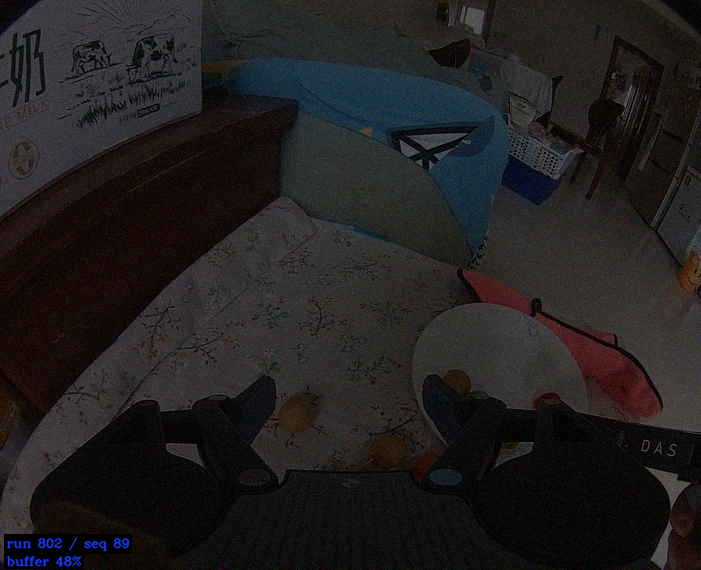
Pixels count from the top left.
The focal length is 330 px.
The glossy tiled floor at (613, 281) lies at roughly forty-five inches from the camera.
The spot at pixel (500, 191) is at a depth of sixty-one inches.
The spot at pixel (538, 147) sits fifty-three inches from the camera.
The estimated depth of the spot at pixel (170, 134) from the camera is ten inches.
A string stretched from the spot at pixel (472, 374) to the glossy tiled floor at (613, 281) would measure fifty-four inches.
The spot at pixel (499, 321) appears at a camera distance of fourteen inches.
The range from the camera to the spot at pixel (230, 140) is twelve inches.
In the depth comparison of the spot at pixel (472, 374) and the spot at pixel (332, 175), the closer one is the spot at pixel (472, 374).
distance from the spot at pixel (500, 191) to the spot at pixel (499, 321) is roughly fifty-nine inches
